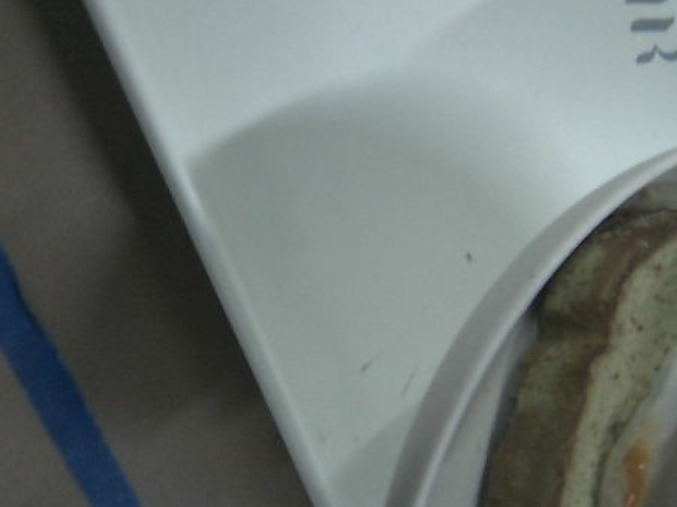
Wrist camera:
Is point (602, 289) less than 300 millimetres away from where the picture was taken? Yes.
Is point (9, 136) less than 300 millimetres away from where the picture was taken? Yes.
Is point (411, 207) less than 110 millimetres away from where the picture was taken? No.
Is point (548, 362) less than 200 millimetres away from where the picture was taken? Yes.
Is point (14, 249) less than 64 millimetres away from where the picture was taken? No.
